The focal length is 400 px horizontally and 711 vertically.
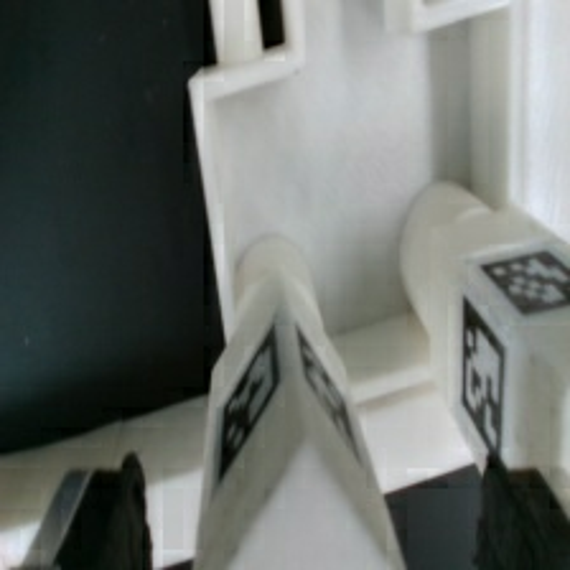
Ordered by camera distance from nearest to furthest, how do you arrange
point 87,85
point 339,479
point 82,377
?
point 339,479 → point 87,85 → point 82,377

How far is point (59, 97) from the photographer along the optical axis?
0.462ft

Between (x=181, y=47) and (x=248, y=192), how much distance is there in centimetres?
3.7

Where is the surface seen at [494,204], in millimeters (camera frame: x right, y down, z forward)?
(75, -16, 147)

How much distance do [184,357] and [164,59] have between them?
0.214 feet

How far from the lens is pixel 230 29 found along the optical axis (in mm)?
132

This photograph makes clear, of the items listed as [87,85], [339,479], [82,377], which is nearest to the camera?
[339,479]

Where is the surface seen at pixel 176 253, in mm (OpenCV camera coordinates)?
(-43, -6, 155)

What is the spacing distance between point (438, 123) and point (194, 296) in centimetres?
10.2

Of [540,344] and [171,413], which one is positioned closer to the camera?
[540,344]

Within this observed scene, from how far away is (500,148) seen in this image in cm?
14.2

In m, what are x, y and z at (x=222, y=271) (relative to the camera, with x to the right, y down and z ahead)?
(-0.022, -0.002, 0.132)

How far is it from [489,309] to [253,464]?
68 millimetres

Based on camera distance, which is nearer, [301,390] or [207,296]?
[301,390]

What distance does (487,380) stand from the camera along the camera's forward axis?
111 mm

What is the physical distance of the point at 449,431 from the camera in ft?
0.482

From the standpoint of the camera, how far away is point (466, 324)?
0.119 m

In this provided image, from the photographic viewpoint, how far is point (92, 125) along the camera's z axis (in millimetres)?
144

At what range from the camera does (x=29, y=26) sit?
0.445 ft

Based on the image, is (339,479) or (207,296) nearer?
(339,479)

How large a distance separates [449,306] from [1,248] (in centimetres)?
15.9

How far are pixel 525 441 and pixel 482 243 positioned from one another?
0.134 ft

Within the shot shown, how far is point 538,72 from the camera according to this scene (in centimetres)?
13.5
